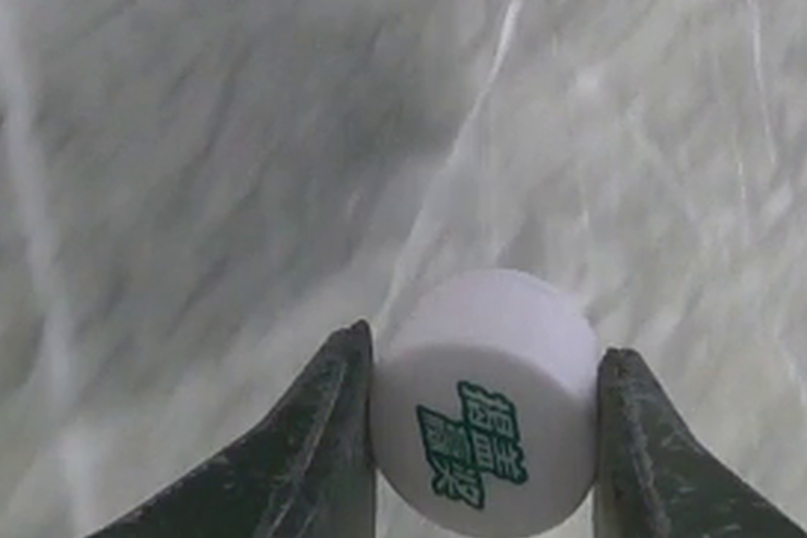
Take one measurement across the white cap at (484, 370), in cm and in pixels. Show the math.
Actual size ≈ 3.1 cm
Edge pixels: (480, 536), (487, 273)
Apparent size = √((487 - 480)² + (536 - 273)²) = 263 px
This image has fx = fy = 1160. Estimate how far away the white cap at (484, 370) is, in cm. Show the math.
Distance = focal length × actual size / apparent size = 1160 × 3.1 / 263 = 13.7 cm
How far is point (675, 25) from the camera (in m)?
0.223
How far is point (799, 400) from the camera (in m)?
0.269
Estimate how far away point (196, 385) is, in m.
0.181
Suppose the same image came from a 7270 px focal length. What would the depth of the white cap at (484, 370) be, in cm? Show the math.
Distance = focal length × actual size / apparent size = 7270 × 3.1 / 263 = 85.7 cm
